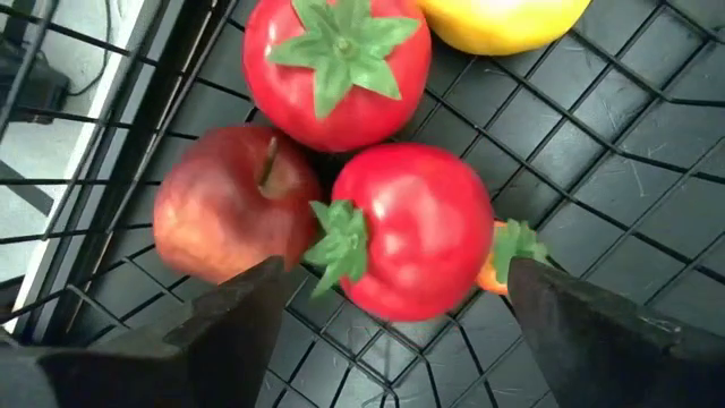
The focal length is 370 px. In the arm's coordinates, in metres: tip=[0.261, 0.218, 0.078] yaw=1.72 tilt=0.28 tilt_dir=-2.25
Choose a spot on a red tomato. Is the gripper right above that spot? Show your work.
Red tomato: at (412, 232)
Going straight down, the gripper lands at: (403, 259)
Offset right in the image ~ 0.002 m
Offset up in the image ~ 0.010 m
Image right, in the arm's axes = (cos(yaw), sin(yaw)) = (cos(1.72), sin(1.72)) = (-0.149, 0.989)
Image up, in the arm's axes = (-sin(yaw), cos(yaw)) = (-0.989, -0.149)
Move = offset right * image right + offset up * image up = 0.002 * (-0.149, 0.989) + 0.010 * (-0.989, -0.149) = (-0.010, 0.000) m
Goal = tip + move = (0.261, 0.218) + (-0.010, 0.000) = (0.251, 0.218) m
Length of the move = sqrt((-0.010)**2 + 0.000**2) = 0.010 m
Lined up (within 0.02 m)? 0.010 < 0.02, so yes
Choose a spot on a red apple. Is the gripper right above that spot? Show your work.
Red apple: at (231, 215)
Going straight down, the gripper lands at: (403, 259)
Offset right in the image ~ -0.063 m
Offset up in the image ~ 0.013 m
Image right, in the arm's axes = (cos(yaw), sin(yaw)) = (cos(1.72), sin(1.72)) = (-0.149, 0.989)
Image up, in the arm's axes = (-sin(yaw), cos(yaw)) = (-0.989, -0.149)
Move = offset right * image right + offset up * image up = -0.063 * (-0.149, 0.989) + 0.013 * (-0.989, -0.149) = (-0.003, -0.064) m
Goal = tip + move = (0.261, 0.218) + (-0.003, -0.064) = (0.258, 0.154) m
Length of the move = sqrt((-0.003)**2 + (-0.064)**2) = 0.064 m
Lined up (within 0.02 m)? 0.064 >= 0.02, so no
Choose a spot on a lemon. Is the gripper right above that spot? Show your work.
Lemon: at (500, 22)
Going straight down, the gripper lands at: (403, 259)
Offset right in the image ~ 0.032 m
Offset up in the image ~ 0.082 m
Image right, in the arm's axes = (cos(yaw), sin(yaw)) = (cos(1.72), sin(1.72)) = (-0.149, 0.989)
Image up, in the arm's axes = (-sin(yaw), cos(yaw)) = (-0.989, -0.149)
Move = offset right * image right + offset up * image up = 0.032 * (-0.149, 0.989) + 0.082 * (-0.989, -0.149) = (-0.086, 0.019) m
Goal = tip + move = (0.261, 0.218) + (-0.086, 0.019) = (0.175, 0.237) m
Length of the move = sqrt((-0.086)**2 + 0.019**2) = 0.088 m
Lined up (within 0.02 m)? 0.088 >= 0.02, so no
